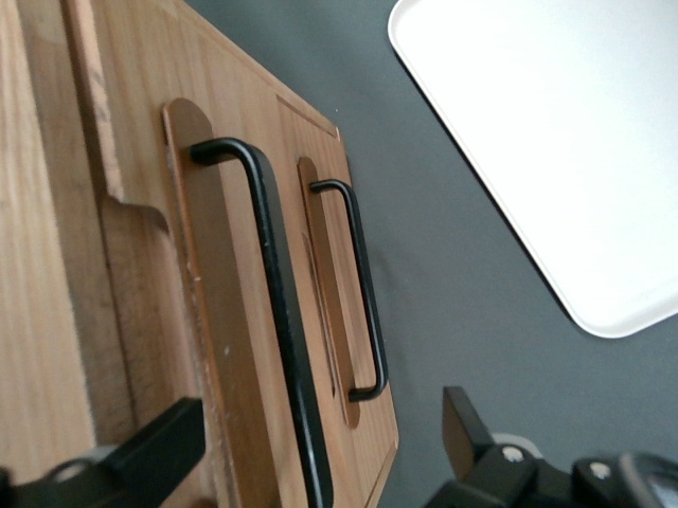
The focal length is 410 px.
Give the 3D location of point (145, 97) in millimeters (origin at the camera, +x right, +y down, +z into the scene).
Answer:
(-78, -62, 159)

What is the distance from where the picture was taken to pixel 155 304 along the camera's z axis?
151mm

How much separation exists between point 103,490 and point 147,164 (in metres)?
0.110

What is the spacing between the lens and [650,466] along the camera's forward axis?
0.222m

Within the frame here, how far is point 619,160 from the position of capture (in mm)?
359

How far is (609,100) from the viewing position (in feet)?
1.180

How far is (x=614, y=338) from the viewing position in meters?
0.367

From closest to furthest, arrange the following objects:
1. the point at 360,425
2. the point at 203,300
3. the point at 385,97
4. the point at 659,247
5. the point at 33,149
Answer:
the point at 33,149 → the point at 203,300 → the point at 360,425 → the point at 659,247 → the point at 385,97

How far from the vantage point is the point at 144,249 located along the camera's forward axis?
151mm

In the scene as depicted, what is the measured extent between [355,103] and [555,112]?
0.193 metres

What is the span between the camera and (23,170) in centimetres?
12.3

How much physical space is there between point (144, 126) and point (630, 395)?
0.434 m

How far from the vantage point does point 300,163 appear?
0.297 metres

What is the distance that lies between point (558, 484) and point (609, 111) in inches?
14.70

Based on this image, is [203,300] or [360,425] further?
[360,425]

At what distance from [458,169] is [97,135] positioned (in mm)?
331

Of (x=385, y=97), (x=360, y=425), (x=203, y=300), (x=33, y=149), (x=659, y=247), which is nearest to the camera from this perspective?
(x=33, y=149)

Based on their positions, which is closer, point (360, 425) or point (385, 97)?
point (360, 425)

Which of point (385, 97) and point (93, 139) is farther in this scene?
point (385, 97)

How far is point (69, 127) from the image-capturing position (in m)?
0.131

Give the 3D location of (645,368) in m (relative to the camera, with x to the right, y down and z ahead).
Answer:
(0.270, 0.102, 0.361)

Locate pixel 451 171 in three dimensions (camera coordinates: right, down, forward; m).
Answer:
(0.107, -0.082, 0.404)

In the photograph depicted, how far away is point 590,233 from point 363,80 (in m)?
0.266
